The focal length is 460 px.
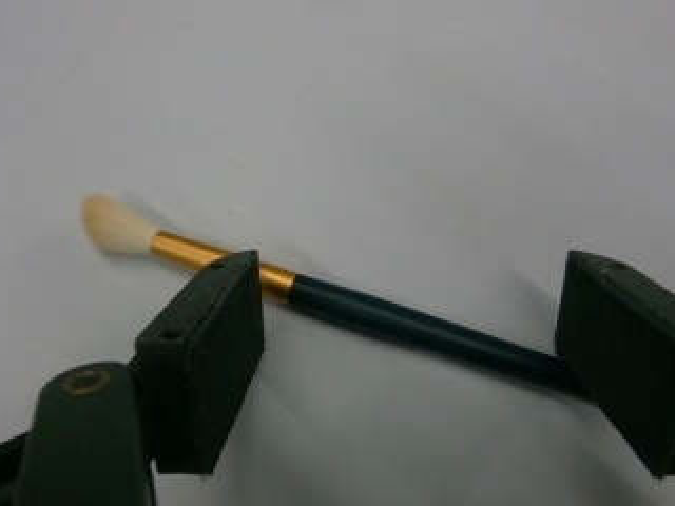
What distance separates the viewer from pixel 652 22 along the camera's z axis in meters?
0.143

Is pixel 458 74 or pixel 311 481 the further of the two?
pixel 458 74

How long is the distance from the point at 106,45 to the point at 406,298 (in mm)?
121

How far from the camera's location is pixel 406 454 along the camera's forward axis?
3.65 inches

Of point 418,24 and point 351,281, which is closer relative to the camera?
point 351,281

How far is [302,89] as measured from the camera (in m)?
0.135

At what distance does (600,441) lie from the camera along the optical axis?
0.092m

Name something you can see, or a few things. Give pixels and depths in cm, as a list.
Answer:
- brush (368,306): 10.2 cm
- paintbrush (399,317): 10.0 cm

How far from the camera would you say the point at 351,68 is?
5.44 inches

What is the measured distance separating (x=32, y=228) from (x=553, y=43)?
158 mm

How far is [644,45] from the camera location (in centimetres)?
13.9

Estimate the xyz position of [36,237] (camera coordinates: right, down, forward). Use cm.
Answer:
(-7.4, -0.4, 11.8)

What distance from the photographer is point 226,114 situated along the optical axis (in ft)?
0.434

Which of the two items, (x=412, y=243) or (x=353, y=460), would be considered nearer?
(x=353, y=460)

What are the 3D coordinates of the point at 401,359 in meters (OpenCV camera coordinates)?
(0.014, 0.024, 0.101)

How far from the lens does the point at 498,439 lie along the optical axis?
9.3cm

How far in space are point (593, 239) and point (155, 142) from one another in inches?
4.68

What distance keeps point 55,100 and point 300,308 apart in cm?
9.7
